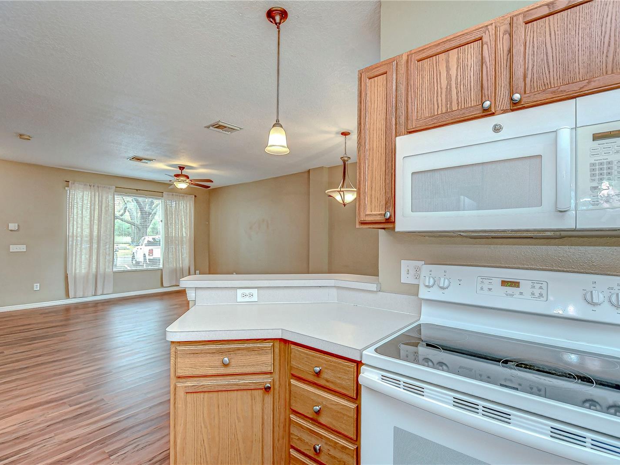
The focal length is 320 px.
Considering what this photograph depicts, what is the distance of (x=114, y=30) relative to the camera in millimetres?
2090

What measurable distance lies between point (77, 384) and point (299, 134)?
11.5ft

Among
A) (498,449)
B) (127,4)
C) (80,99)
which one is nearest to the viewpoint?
(498,449)

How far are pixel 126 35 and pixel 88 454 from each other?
269 centimetres

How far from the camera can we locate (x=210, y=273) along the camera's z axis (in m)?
8.58

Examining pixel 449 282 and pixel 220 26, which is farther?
pixel 220 26

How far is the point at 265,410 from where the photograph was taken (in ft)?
4.73

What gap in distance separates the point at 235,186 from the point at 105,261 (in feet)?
10.6

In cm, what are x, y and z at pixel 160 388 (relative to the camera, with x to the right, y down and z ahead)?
(-130, 136, 277)

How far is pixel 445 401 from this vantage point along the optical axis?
93 centimetres

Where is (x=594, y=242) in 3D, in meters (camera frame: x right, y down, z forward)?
(1.11, 0.04, 1.22)

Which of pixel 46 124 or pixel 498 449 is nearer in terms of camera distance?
pixel 498 449

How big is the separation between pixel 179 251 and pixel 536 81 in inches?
306

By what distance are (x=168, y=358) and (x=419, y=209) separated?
128 inches

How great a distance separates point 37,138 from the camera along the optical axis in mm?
4215

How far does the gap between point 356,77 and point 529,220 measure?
212 centimetres

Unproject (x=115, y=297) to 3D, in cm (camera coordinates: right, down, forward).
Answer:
(-405, 136, 665)

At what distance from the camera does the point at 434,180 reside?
1.31 metres

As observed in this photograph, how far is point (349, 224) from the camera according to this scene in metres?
5.71

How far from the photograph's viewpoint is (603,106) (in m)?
0.98

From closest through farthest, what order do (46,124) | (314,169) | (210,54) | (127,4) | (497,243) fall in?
(497,243), (127,4), (210,54), (46,124), (314,169)

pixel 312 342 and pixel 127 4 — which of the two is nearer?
pixel 312 342

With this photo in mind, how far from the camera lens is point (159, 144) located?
14.9 feet
